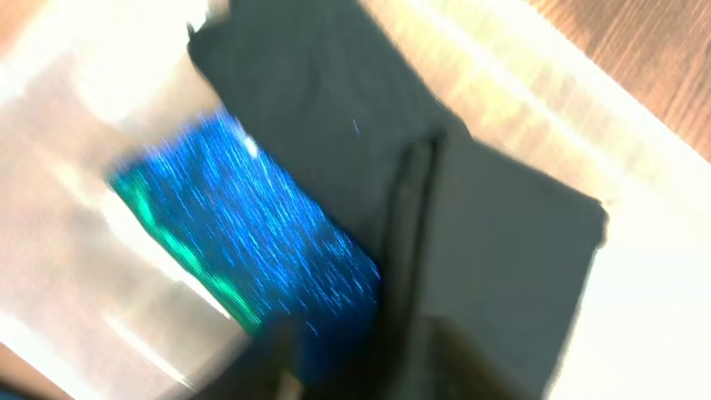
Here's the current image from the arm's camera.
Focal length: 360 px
**Question:** In this photo, does point (450, 78) lie less than 29 in from the point the shot was taken from?
**Answer:** Yep.

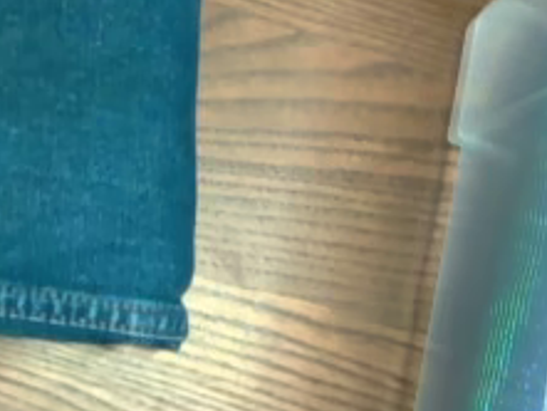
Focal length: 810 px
**Question:** In this photo, does point (256, 134) lie less than 7.4 in from the point the shot was taken from?
**Answer:** Nope.

